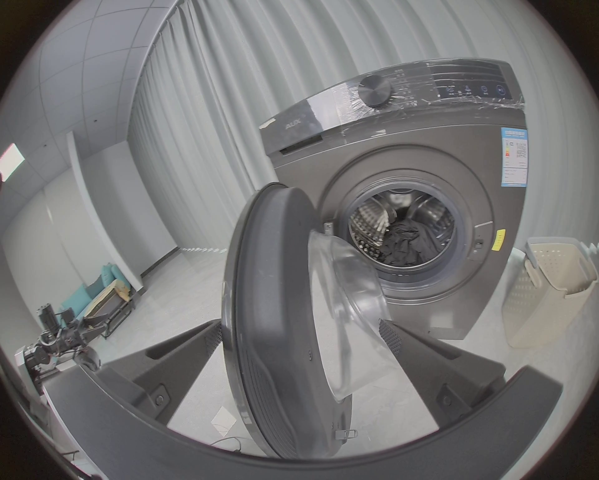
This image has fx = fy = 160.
Query: At which pixel can you see the drum, and how far away, in centimetres?
Result: (374, 218), 64.3 cm
Query: i need the depth for the spot at (223, 219)
Tell me briefly.
Result: The spot at (223, 219) is at a depth of 166.2 cm.
Query: which is nearer, the spot at (156, 300) or the spot at (348, 204)
Answer in a sentence.
Result: In the comparison between the spot at (156, 300) and the spot at (348, 204), the closer to the camera is the spot at (348, 204).
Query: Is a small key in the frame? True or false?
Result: False.
